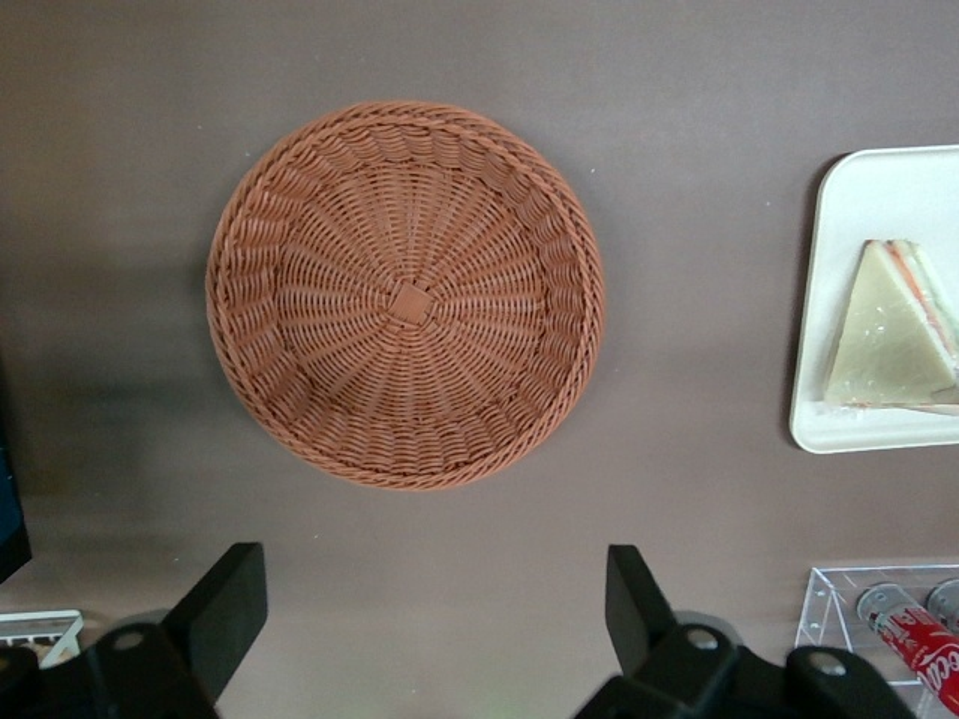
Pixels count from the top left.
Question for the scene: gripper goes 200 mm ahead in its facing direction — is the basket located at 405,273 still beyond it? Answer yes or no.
yes
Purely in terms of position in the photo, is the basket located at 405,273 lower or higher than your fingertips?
higher
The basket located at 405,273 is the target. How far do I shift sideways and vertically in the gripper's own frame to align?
left 48 mm, up 76 mm
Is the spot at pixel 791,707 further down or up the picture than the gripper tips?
down
